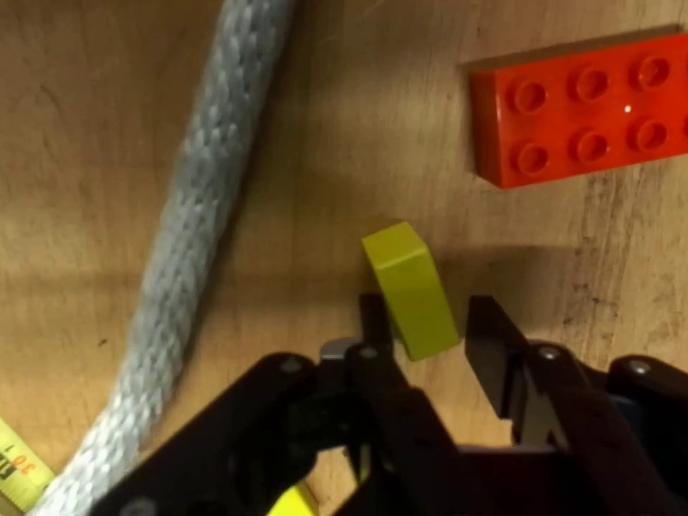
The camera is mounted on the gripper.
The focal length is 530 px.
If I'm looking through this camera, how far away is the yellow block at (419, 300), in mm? 151 millimetres
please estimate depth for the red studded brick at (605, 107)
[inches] 5.5 inches
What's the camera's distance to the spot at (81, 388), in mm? 176 millimetres
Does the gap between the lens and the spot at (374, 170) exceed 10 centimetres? yes
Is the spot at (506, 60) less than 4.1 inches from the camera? no
